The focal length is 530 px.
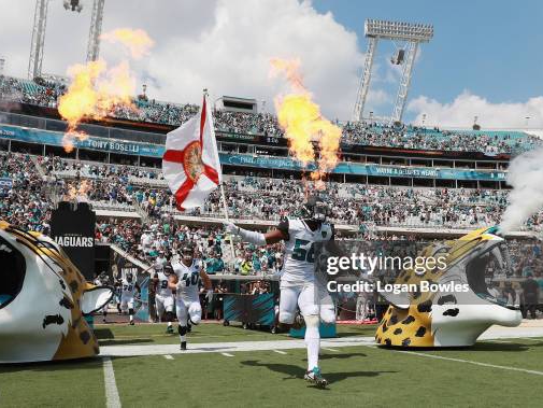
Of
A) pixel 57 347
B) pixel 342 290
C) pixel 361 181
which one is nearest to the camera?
pixel 57 347

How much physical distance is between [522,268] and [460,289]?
1615cm

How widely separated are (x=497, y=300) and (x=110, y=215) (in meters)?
29.1

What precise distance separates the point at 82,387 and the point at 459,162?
60.2m

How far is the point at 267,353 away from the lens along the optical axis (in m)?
8.97

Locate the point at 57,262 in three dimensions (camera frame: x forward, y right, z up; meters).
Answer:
(7.88, -3.23, -0.88)

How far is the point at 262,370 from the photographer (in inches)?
275

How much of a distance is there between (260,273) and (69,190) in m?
17.9

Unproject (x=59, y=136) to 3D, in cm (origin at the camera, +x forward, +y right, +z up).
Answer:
(4485, -1819, 582)

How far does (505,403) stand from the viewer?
16.2ft

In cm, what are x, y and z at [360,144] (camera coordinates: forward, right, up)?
(5815, 975, 647)

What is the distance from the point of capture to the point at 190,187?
1276 centimetres

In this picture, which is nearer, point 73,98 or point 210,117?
point 210,117

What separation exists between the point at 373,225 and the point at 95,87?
27.8 m

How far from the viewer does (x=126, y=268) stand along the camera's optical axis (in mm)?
24996

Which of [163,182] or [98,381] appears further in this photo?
[163,182]

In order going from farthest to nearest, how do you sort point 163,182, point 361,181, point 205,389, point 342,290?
point 361,181 > point 163,182 > point 342,290 > point 205,389

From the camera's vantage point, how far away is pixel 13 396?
5233 millimetres

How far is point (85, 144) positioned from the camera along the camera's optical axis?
44953 mm

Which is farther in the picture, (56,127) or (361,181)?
(361,181)

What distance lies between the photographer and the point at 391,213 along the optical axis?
46859 millimetres

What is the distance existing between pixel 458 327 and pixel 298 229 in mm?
4084

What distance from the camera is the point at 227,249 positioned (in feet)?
108
